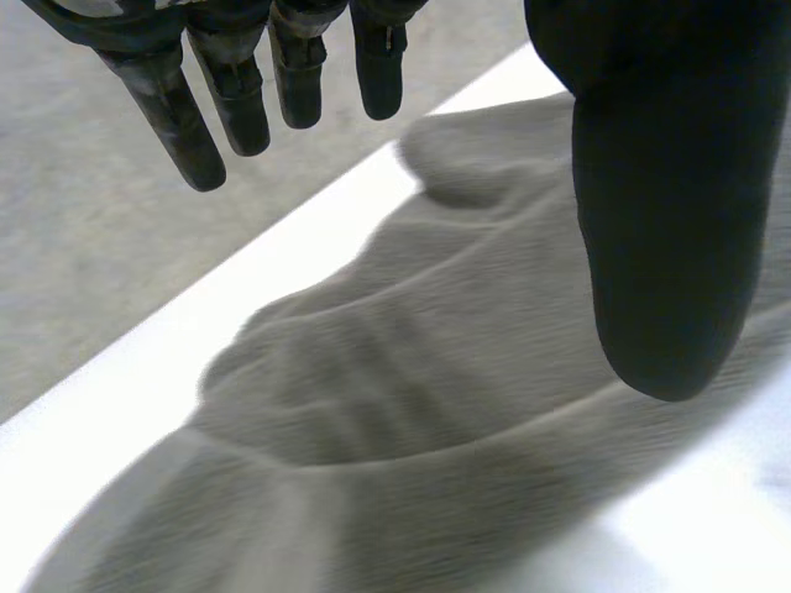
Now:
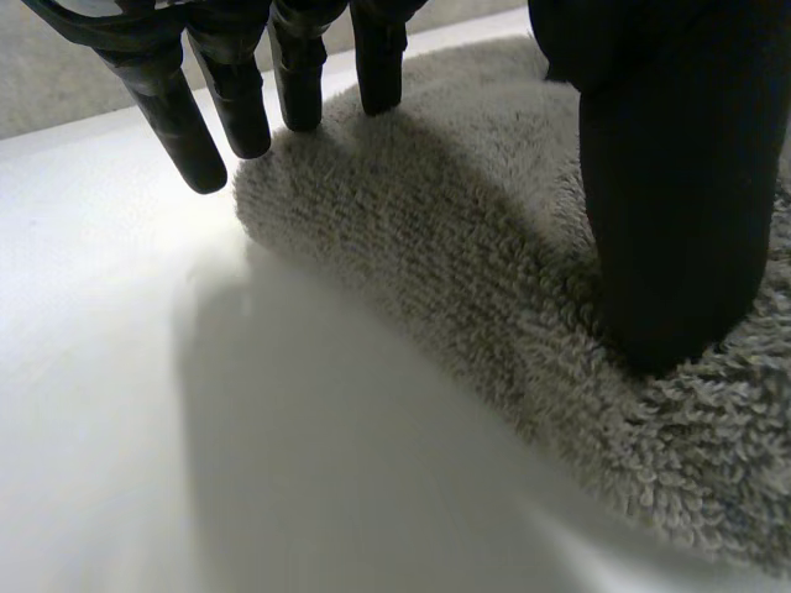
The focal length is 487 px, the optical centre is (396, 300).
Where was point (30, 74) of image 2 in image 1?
[45, 335]
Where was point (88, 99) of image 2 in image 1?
[99, 334]
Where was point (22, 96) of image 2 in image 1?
[44, 356]
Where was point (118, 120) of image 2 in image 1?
[133, 343]
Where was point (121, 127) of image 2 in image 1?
[140, 350]
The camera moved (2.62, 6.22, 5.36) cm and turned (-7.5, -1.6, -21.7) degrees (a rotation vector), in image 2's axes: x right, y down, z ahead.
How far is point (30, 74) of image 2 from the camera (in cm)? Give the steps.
Same point in image 1: (45, 335)
Lens distortion: small
With the camera's turn undone = (45, 335) rotated by (7.5, 1.6, 21.7) degrees = (83, 143)
Disparity in y = 143 - 74 = 69 px
Pixels from centre = 143 - 300 = -157 px
Depth = (focal length * move down - pixels from centre * move ahead) / disparity = (487 * 6.22 - (-157) * 5.36) / 69 = (3029.14 - (-841.52)) / 69 = 3870.66 / 69 = 56.1 cm
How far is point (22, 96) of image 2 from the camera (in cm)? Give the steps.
Same point in image 1: (44, 356)
Lens distortion: small
With the camera's turn undone = (44, 356) rotated by (7.5, 1.6, 21.7) degrees = (76, 163)
Disparity in y = 163 - 96 = 67 px
Pixels from centre = 163 - 300 = -137 px
Depth = (focal length * move down - pixels from centre * move ahead) / disparity = (487 * 6.22 - (-137) * 5.36) / 67 = (3029.14 - (-734.32)) / 67 = 3763.46 / 67 = 56.2 cm
